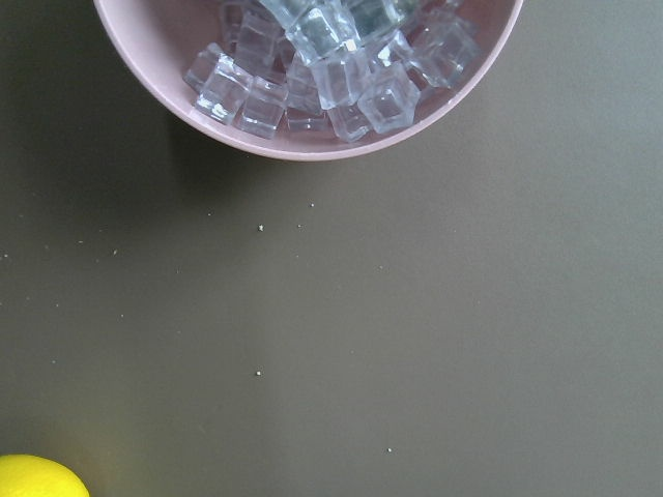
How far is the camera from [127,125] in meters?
0.32

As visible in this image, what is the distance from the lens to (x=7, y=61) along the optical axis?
31.0 cm

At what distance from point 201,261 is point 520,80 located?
243mm

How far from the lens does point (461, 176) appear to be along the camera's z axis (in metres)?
0.32

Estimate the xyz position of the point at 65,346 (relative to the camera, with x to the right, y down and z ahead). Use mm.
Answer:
(-183, 68, 328)

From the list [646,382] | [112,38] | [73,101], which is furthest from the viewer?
[646,382]

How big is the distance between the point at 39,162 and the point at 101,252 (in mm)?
71

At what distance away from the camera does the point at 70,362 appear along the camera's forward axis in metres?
0.33

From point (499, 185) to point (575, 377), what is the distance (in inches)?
5.67

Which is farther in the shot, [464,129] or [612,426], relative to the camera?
[612,426]

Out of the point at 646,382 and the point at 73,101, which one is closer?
the point at 73,101

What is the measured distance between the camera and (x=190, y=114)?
0.735 ft

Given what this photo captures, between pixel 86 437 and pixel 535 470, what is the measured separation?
12.48 inches

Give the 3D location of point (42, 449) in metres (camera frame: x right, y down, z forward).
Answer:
(-0.204, 0.143, 0.335)

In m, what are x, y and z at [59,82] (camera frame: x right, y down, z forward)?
(-0.178, -0.108, 0.312)

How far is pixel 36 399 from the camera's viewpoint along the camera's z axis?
33.2cm

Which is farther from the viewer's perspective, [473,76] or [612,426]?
[612,426]

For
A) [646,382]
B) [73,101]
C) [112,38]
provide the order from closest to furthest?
[112,38] → [73,101] → [646,382]

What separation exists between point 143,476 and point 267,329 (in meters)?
0.14

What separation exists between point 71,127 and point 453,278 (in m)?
0.27

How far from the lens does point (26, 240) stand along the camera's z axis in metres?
0.32

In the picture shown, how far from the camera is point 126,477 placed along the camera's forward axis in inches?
13.31

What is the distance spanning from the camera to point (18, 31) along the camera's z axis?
308mm
